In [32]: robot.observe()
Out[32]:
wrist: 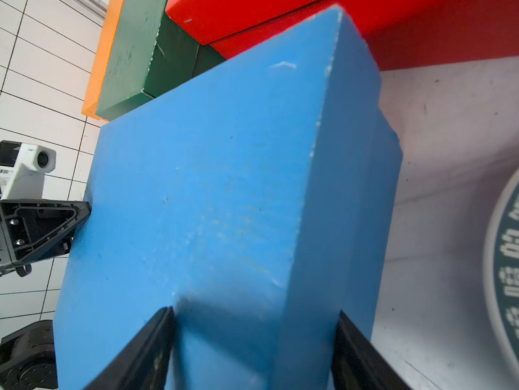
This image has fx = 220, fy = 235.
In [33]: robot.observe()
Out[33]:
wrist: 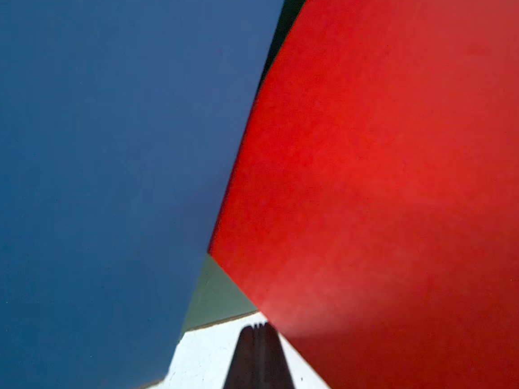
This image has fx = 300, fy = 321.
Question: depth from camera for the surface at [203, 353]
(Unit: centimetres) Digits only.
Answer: 23.2

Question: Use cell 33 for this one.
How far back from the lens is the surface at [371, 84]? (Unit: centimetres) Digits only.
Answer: 8.1

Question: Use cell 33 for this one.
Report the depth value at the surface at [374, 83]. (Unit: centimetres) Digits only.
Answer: 8.1

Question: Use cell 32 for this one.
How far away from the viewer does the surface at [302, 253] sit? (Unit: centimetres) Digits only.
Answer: 6.6

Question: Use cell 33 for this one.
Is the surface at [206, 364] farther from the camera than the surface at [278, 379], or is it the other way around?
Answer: surface at [206, 364]

